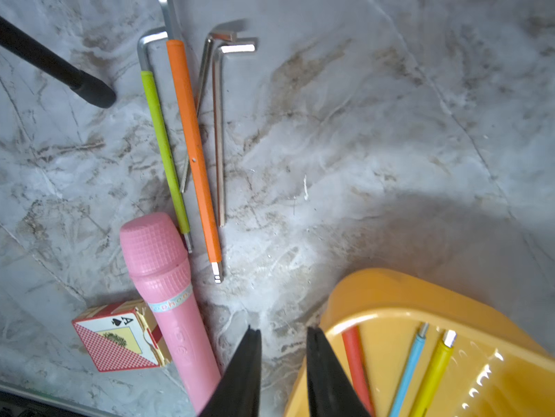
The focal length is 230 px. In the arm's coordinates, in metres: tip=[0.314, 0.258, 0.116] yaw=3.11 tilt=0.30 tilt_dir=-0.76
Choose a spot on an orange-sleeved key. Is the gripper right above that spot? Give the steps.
Orange-sleeved key: at (175, 45)
Spot straight below the gripper: (315, 240)
Error right in the picture ≈ -0.096 m
Error up in the picture ≈ 0.129 m
Picture right, in the arm's axes = (cos(yaw), sin(yaw)) = (cos(3.11), sin(3.11)) = (-1.000, 0.032)
Picture up, in the arm's axes = (-sin(yaw), cos(yaw)) = (-0.032, -1.000)
Move = error right * picture right + error up * picture up = -0.096 * (-1.000, 0.032) + 0.129 * (-0.032, -1.000) = (0.092, -0.132) m
Target = tip + move = (0.314, 0.258) + (0.092, -0.132) = (0.406, 0.126) m
Distance to move = sqrt(0.092^2 + (-0.132)^2) = 0.161 m
Lined up (within 0.02 m)? 0.161 >= 0.02, so no
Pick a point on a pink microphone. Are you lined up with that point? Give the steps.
Pink microphone: at (152, 245)
Spot straight below the gripper: (315, 240)
Error right in the picture ≈ -0.117 m
Error up in the picture ≈ 0.001 m
Picture right, in the arm's axes = (cos(yaw), sin(yaw)) = (cos(3.11), sin(3.11)) = (-1.000, 0.032)
Picture up, in the arm's axes = (-sin(yaw), cos(yaw)) = (-0.032, -1.000)
Move = error right * picture right + error up * picture up = -0.117 * (-1.000, 0.032) + 0.001 * (-0.032, -1.000) = (0.117, -0.005) m
Target = tip + move = (0.314, 0.258) + (0.117, -0.005) = (0.431, 0.253) m
Distance to move = sqrt(0.117^2 + (-0.005)^2) = 0.117 m
Lined up (within 0.02 m)? 0.117 >= 0.02, so no
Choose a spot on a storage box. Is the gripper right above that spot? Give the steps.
Storage box: at (117, 329)
Spot straight below the gripper: (315, 240)
Error right in the picture ≈ -0.191 m
Error up in the picture ≈ -0.099 m
Picture right, in the arm's axes = (cos(yaw), sin(yaw)) = (cos(3.11), sin(3.11)) = (-1.000, 0.032)
Picture up, in the arm's axes = (-sin(yaw), cos(yaw)) = (-0.032, -1.000)
Move = error right * picture right + error up * picture up = -0.191 * (-1.000, 0.032) + (-0.099) * (-0.032, -1.000) = (0.194, 0.093) m
Target = tip + move = (0.314, 0.258) + (0.194, 0.093) = (0.508, 0.351) m
Distance to move = sqrt(0.194^2 + 0.093^2) = 0.215 m
Lined up (within 0.02 m)? 0.215 >= 0.02, so no
